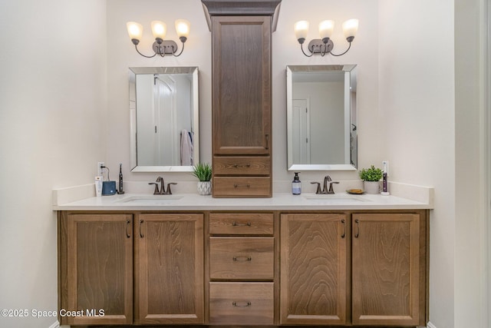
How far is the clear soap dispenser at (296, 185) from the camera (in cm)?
190.3
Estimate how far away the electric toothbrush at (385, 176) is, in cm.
184.4
